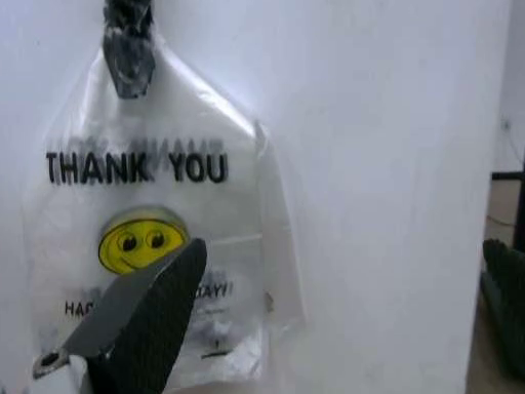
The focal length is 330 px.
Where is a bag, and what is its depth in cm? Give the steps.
Position in the image: (151, 165)
Edges: (23, 200), (278, 180)
Size in pixels = √((278 - 23)² + (200 - 180)²) = 256 px
True size ≈ 33.7 cm
Depth = focal length · true size / size in pixels = 330 · 33.7 / 256 = 43.4 cm
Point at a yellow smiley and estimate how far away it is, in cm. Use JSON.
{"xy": [144, 234], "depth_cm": 46.4}
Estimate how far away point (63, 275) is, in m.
0.440
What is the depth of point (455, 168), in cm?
50.9
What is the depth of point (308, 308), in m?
0.538
